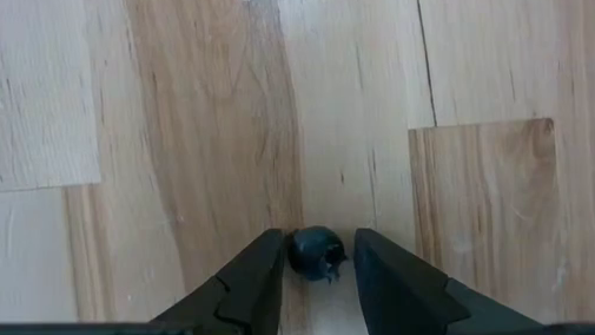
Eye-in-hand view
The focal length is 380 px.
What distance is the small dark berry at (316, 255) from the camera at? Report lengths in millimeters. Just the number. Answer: 103
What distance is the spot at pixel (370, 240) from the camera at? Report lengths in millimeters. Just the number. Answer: 96
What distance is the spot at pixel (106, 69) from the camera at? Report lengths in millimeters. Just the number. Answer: 106
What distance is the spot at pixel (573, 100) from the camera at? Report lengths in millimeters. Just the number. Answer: 113
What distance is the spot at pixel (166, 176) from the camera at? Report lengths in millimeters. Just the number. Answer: 107
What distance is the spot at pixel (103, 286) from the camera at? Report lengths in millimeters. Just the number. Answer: 106
